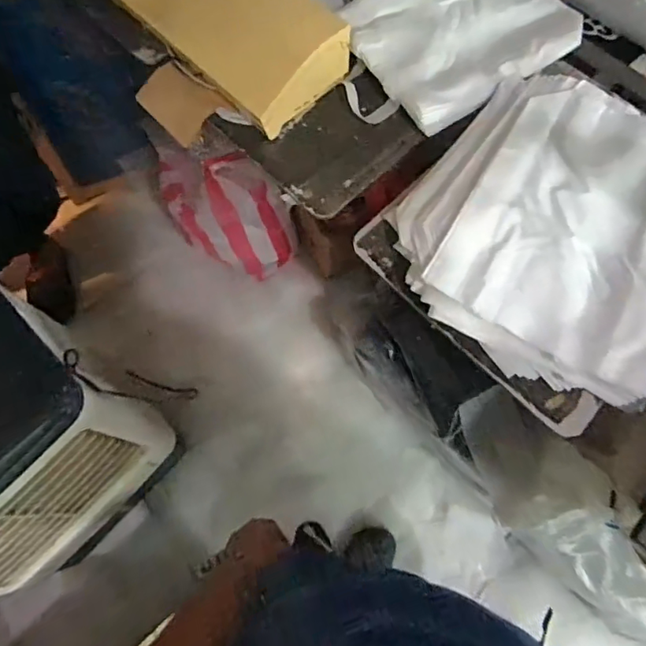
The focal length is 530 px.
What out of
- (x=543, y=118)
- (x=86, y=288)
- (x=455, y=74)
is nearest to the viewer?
(x=543, y=118)

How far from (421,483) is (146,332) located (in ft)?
2.765

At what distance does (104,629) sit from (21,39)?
1371mm

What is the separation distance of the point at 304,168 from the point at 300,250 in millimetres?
719

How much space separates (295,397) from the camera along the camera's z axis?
5.191 ft

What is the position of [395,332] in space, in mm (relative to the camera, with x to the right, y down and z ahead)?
(152, 13, 1111)

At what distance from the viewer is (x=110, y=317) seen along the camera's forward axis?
154.4cm

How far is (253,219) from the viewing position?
129.0 centimetres

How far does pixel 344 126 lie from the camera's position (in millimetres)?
842

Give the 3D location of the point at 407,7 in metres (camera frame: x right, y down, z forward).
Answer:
(0.151, -0.563, 0.858)

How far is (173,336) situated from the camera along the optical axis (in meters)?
1.554

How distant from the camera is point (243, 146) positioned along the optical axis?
842mm

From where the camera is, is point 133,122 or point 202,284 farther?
point 202,284

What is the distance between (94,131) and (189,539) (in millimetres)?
1092

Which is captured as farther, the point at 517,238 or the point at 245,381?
the point at 245,381

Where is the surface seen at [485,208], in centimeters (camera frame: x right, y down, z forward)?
(22.8, -16.2, 71.5)

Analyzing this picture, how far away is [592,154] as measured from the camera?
73.6cm

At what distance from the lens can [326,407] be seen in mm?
1574

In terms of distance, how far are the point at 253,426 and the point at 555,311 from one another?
1080 millimetres

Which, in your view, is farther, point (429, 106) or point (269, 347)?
point (269, 347)

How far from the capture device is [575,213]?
0.707 metres

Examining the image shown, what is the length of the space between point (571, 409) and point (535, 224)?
0.247 m

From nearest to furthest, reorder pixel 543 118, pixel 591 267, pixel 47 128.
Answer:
1. pixel 591 267
2. pixel 543 118
3. pixel 47 128
